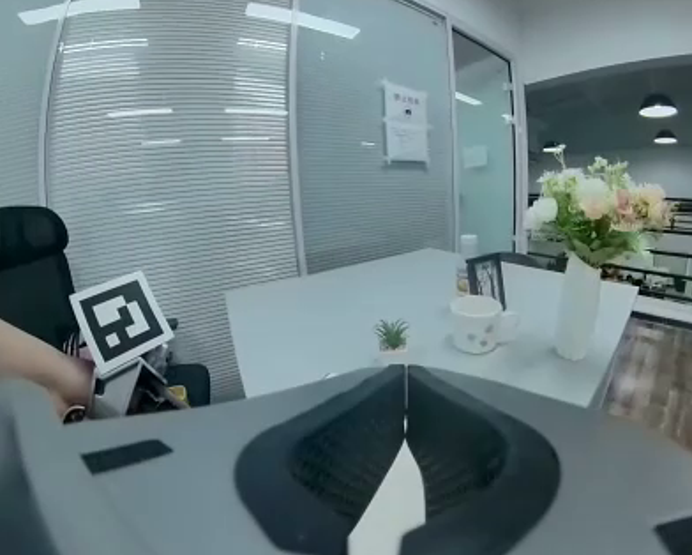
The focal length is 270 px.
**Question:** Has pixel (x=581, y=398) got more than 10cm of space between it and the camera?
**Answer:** Yes

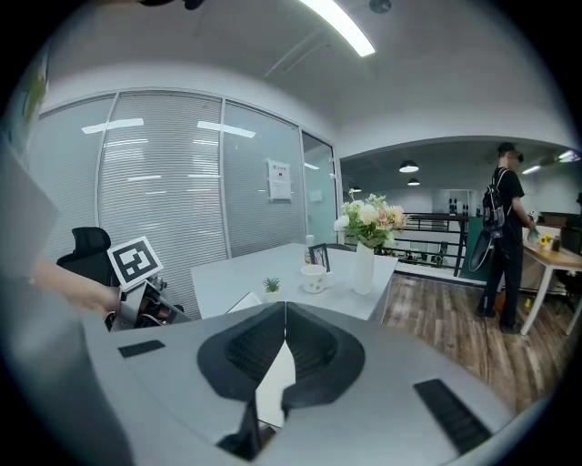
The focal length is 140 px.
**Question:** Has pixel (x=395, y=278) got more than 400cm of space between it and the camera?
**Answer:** No

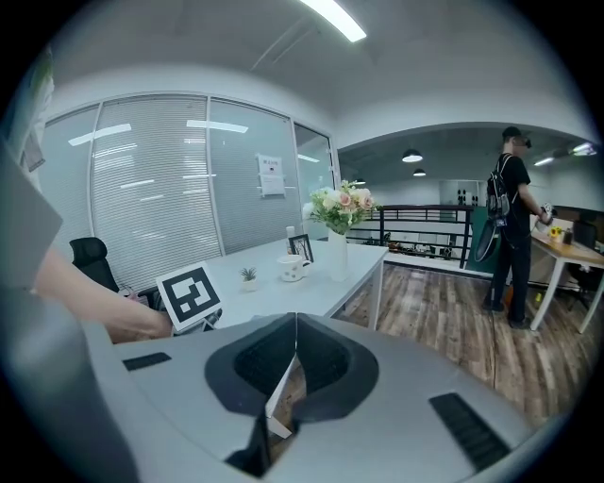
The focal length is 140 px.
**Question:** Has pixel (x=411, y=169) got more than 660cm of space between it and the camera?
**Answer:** No

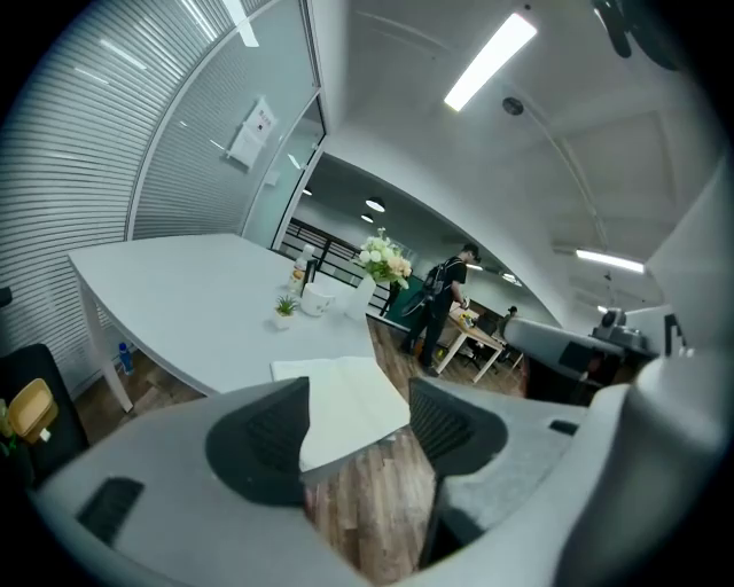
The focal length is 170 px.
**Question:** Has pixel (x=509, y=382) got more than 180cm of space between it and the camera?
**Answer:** Yes

